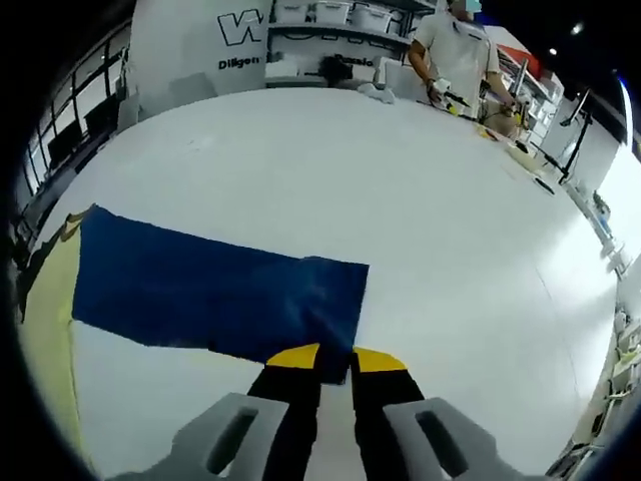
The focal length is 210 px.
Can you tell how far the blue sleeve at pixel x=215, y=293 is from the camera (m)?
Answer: 0.132 m.
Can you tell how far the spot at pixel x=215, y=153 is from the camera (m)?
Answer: 0.268 m.
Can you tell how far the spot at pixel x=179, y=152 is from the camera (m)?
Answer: 0.276 m.
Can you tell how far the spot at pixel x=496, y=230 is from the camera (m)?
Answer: 0.222 m.
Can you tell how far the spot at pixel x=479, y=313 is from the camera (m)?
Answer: 0.148 m.
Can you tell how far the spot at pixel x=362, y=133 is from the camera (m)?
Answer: 0.351 m.
